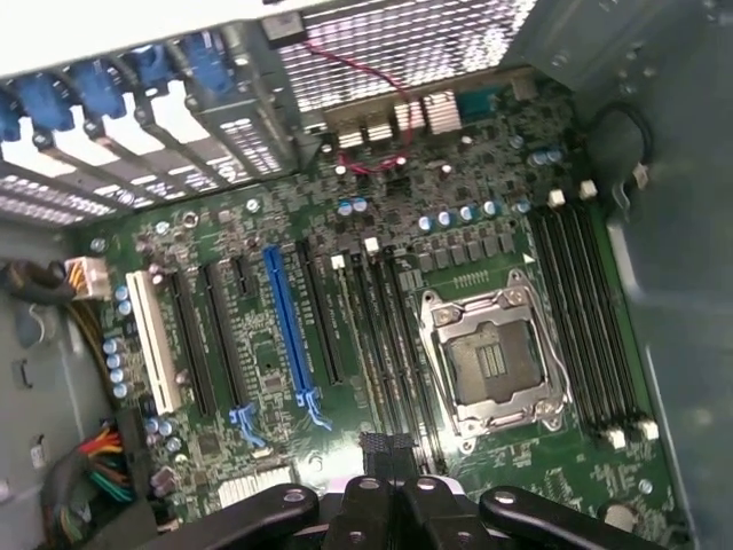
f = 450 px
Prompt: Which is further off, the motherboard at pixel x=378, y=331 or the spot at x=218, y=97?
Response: The motherboard at pixel x=378, y=331 is more distant.

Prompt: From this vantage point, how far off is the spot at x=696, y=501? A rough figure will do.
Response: Depth: 0.27 m.

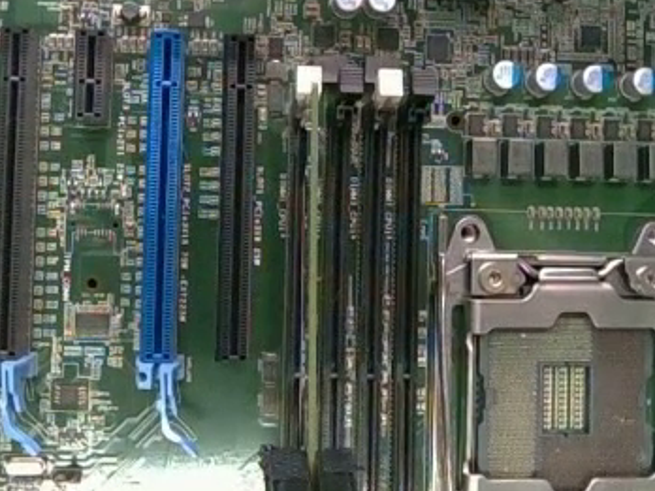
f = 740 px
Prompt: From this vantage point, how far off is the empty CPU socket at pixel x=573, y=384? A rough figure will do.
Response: Depth: 0.22 m.

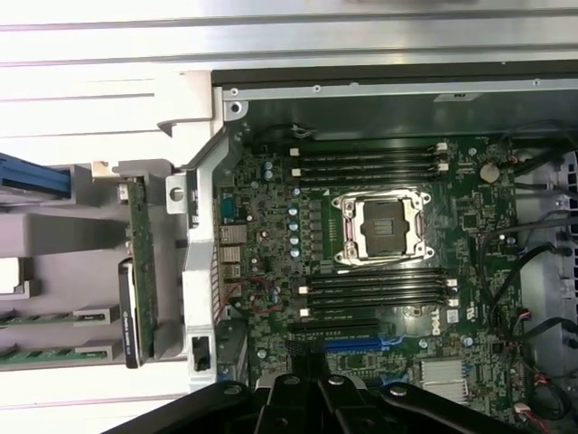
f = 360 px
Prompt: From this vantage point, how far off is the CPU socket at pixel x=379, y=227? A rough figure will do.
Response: Depth: 0.36 m.

